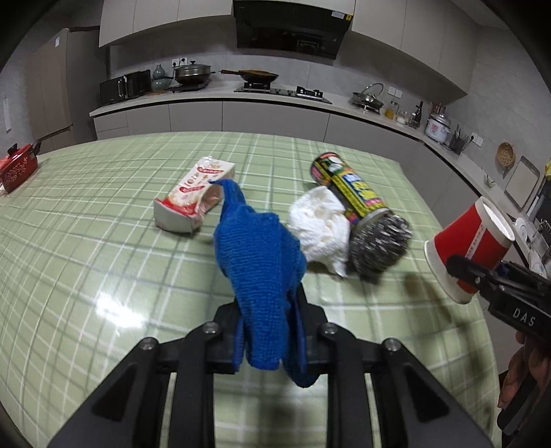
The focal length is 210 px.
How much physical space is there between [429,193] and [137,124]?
2431mm

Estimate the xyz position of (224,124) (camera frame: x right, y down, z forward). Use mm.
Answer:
(-333, -822, 1386)

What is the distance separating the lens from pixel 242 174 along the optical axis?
0.981 feet

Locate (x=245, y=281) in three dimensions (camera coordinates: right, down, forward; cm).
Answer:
(-1.0, 1.9, 8.7)

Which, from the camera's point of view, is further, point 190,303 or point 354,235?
point 354,235

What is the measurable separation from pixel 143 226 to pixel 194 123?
1.499m

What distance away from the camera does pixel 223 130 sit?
1.425m

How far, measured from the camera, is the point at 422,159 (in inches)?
52.39

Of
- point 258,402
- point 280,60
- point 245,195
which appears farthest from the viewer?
point 280,60

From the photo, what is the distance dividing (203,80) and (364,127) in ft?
4.491

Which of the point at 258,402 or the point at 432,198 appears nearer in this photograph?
the point at 258,402

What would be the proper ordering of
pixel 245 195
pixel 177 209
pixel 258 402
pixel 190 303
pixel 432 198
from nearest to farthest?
pixel 258 402 < pixel 190 303 < pixel 177 209 < pixel 245 195 < pixel 432 198

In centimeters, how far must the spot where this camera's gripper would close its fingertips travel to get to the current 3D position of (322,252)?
6.9

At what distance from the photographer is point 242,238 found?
9.6 cm

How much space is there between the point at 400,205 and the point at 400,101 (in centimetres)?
213.6

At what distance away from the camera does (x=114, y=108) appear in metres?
1.188

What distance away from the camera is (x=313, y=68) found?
56.75 inches

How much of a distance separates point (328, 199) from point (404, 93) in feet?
7.520

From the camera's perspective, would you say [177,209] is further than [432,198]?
No

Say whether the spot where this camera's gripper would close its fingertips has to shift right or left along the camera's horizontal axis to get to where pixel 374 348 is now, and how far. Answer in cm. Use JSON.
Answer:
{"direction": "right", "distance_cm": 4.2}

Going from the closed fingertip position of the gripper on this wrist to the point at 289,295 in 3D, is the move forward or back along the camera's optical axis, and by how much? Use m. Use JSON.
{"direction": "back", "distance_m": 0.032}

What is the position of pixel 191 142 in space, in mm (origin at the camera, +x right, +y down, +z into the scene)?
(-155, -186, 375)

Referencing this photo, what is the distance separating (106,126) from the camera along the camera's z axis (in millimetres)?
1297

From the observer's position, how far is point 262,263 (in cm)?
8.8

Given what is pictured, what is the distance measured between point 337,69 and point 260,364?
216.5 centimetres

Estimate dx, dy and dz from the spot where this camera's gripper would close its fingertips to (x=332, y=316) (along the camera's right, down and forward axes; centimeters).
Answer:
(5.2, 3.2, 3.0)

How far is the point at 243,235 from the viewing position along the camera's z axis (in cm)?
9.7
